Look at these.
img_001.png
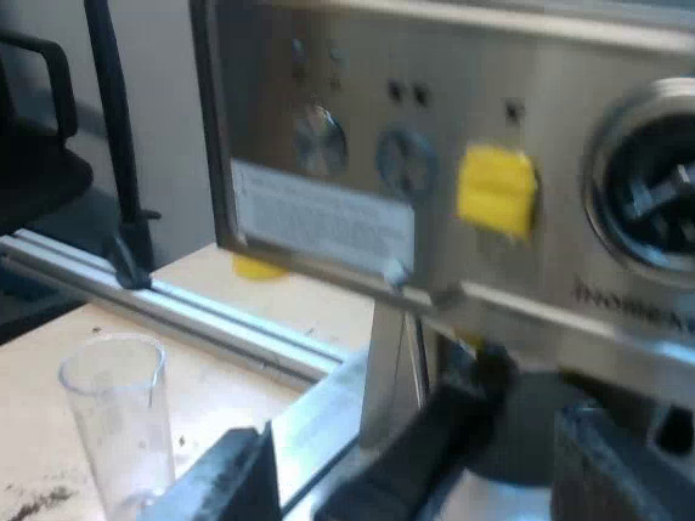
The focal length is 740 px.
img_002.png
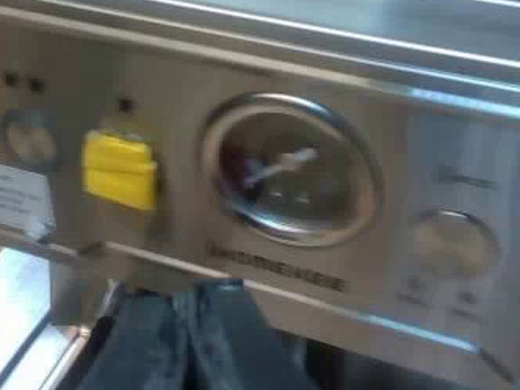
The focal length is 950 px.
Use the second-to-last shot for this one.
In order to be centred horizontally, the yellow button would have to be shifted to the left.
